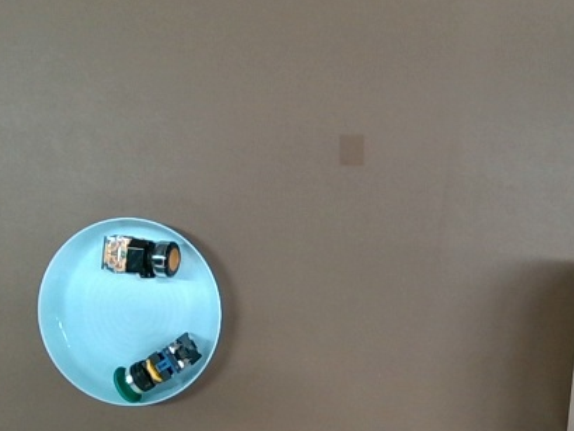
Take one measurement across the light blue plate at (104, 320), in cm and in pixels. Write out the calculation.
Real span ≈ 18.6 cm
Edges: (38, 311), (221, 311)
Span in the image = 221 - 38 = 183 px
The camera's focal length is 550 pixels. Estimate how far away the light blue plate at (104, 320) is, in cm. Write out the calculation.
Distance from the camera = focal length × real span / span in the image = 550 × 18.6 / 183 = 55.9 cm
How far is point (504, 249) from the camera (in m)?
0.519
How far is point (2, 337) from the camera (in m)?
0.560
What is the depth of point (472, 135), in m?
0.517
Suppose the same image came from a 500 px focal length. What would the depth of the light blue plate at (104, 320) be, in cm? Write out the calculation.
Distance from the camera = focal length × real span / span in the image = 500 × 18.6 / 183 = 50.8 cm
